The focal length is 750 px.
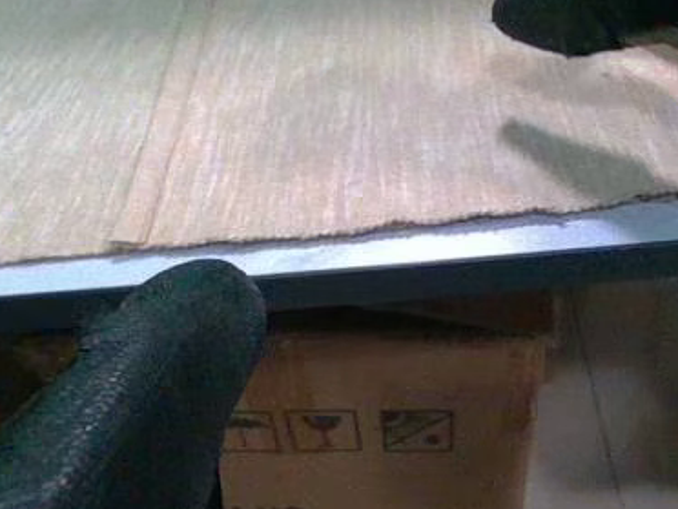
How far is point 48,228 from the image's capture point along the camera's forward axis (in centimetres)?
25.0

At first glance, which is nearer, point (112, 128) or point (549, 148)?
point (549, 148)

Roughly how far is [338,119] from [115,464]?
21.7 centimetres

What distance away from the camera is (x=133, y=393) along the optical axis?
0.07 metres

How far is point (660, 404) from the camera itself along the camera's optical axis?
0.85 metres

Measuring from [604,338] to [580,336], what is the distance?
0.098ft

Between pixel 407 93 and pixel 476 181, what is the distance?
5.7 cm

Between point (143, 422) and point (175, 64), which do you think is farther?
point (175, 64)

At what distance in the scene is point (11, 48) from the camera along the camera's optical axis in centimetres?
34.2

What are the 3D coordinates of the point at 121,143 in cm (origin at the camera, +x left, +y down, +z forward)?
(7.9, -4.1, 27.9)

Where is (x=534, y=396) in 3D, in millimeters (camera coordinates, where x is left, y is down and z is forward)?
(-128, 93, 471)

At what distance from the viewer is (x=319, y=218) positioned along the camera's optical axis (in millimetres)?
235

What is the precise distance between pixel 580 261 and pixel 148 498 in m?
0.18

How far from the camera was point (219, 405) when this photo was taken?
8.8 centimetres

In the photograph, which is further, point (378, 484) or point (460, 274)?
point (378, 484)

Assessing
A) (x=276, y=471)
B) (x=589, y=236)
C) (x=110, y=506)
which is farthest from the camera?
(x=276, y=471)

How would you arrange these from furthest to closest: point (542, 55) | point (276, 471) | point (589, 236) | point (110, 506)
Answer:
point (276, 471) > point (542, 55) > point (589, 236) > point (110, 506)

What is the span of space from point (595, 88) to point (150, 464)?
0.776ft

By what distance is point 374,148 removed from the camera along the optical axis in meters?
0.26

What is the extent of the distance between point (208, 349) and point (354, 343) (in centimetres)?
35.0

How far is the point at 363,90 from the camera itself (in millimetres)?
282

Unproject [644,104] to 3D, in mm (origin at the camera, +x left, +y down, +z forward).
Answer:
(-109, -54, 252)

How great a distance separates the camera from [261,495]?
570 mm
